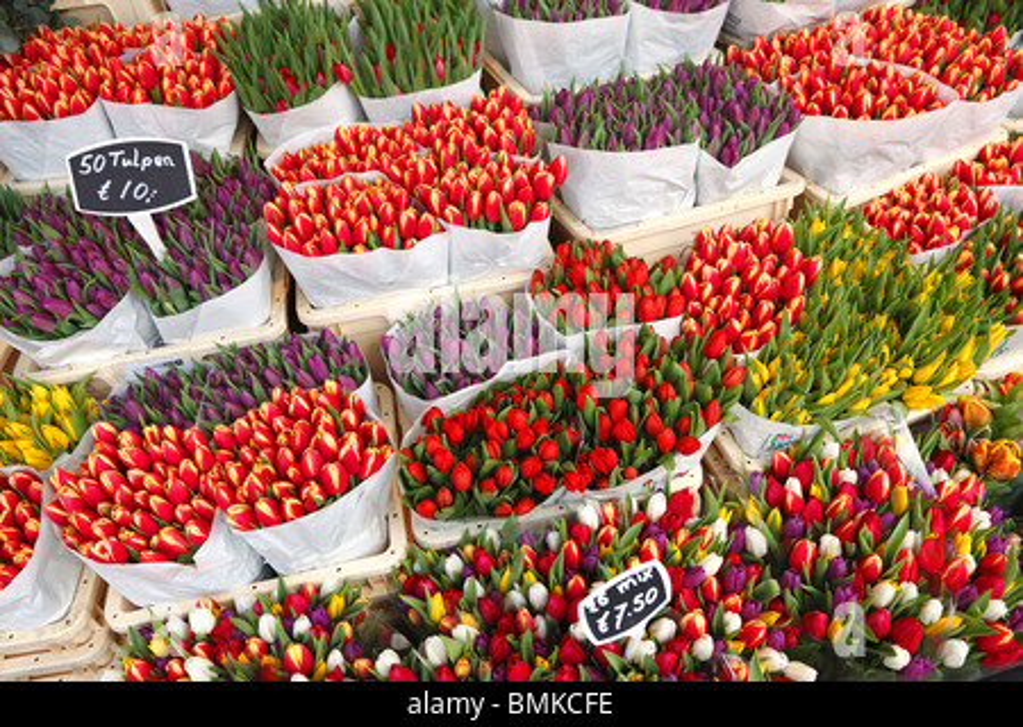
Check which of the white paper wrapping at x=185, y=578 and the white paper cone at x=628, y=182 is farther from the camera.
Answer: That would be the white paper cone.
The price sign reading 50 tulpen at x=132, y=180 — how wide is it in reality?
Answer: 0.17 m
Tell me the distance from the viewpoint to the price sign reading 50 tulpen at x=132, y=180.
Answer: The depth is 1.21 m.
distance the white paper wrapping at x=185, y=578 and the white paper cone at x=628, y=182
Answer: Just about 0.85 m.
